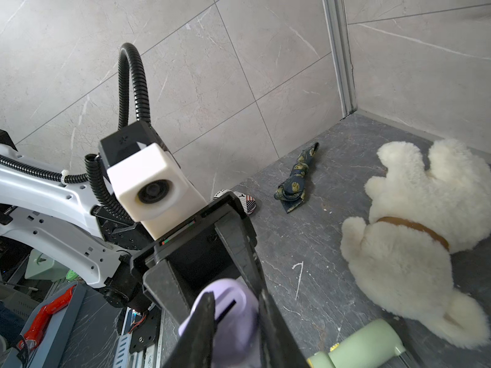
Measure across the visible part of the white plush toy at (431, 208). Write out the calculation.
Real size: about 23.2 cm
Edges: (408, 317), (447, 139)
Apparent size = sqrt((447 - 408)^2 + (317 - 139)^2) = 182 px
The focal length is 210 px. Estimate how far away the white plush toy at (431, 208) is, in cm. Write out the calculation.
Depth = focal length * real size / apparent size = 210 * 23.2 / 182 = 26.8 cm
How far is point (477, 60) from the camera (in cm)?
34.4
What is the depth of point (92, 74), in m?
0.532
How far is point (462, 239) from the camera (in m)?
0.271
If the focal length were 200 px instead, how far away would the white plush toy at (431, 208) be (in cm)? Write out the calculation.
Depth = focal length * real size / apparent size = 200 * 23.2 / 182 = 25.5 cm
